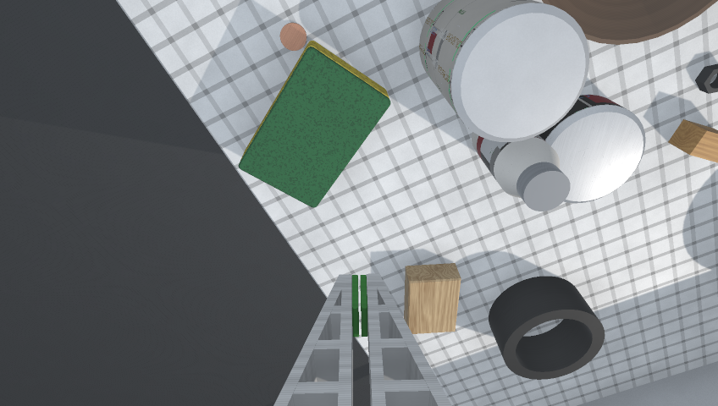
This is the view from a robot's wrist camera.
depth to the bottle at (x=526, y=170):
28 centimeters.
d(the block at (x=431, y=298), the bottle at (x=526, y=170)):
18 centimeters.
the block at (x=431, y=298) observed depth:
42 centimeters.
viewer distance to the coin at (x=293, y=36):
31 centimeters.
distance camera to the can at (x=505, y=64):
22 centimeters.
